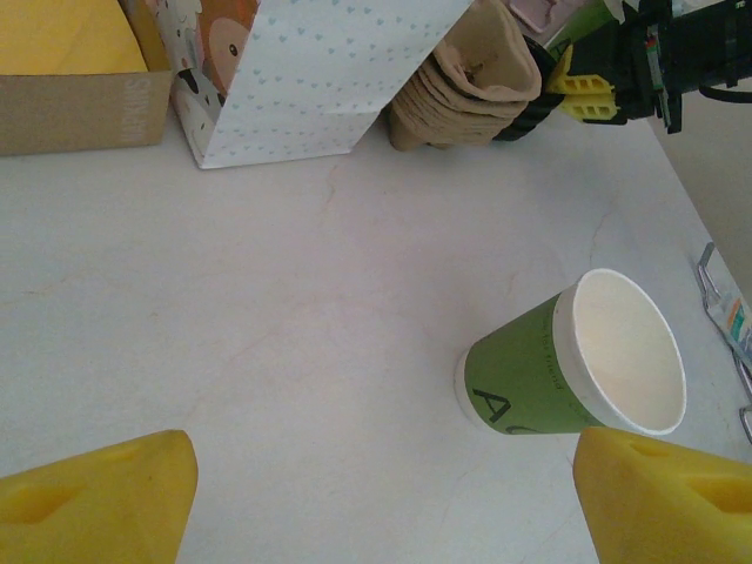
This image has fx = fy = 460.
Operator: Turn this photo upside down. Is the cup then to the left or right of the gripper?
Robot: left
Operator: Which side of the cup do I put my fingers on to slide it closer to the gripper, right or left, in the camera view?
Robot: right
